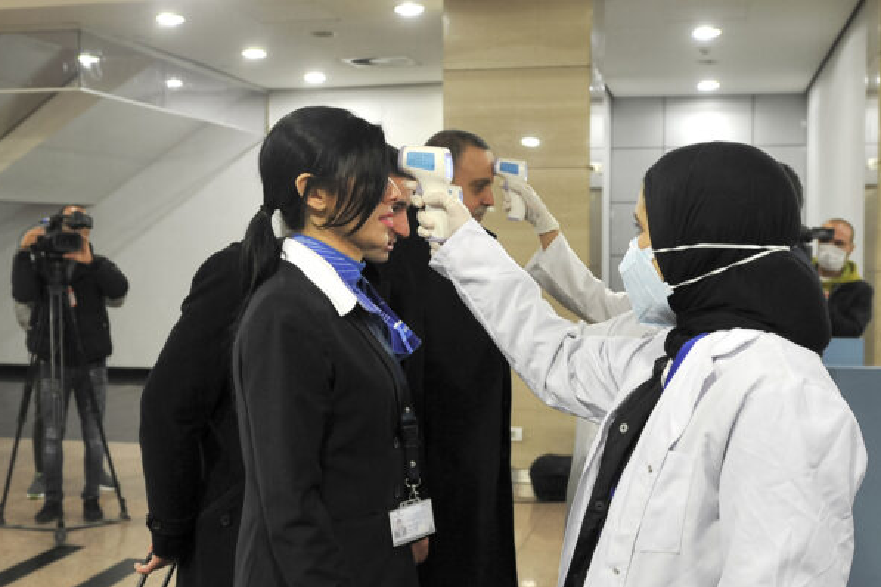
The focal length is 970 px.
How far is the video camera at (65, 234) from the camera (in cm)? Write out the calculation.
Edge pixels: (78, 210), (49, 258)
True size ≈ 28.2 cm
Size in pixels = √((78 − 49)² + (258 − 210)²) = 56 px
Depth = focal length × true size ÷ size in pixels = 970 × 28.2 ÷ 56 = 488.5 cm
